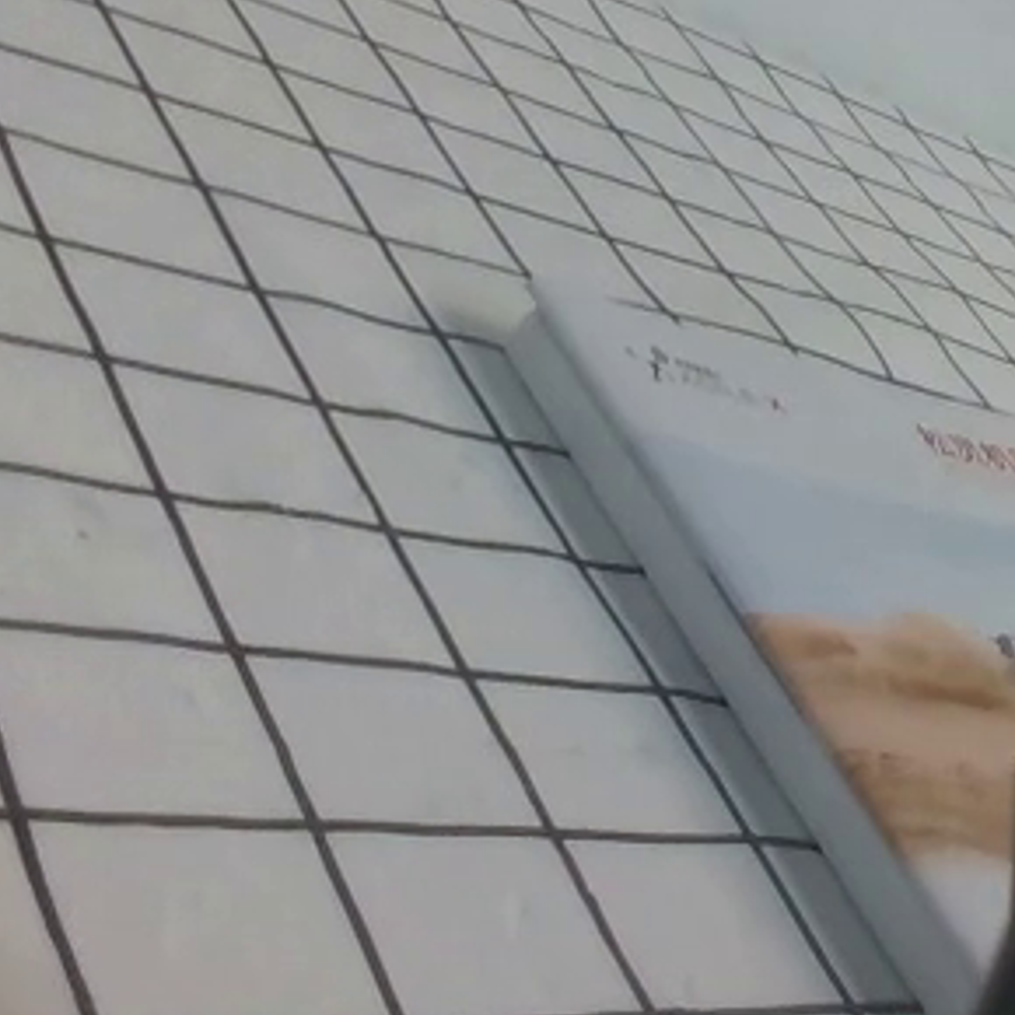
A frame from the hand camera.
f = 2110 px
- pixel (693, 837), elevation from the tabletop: 0.000 m
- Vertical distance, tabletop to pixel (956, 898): 0.017 m
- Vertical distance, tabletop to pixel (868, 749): 0.018 m
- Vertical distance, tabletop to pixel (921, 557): 0.017 m
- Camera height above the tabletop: 0.207 m
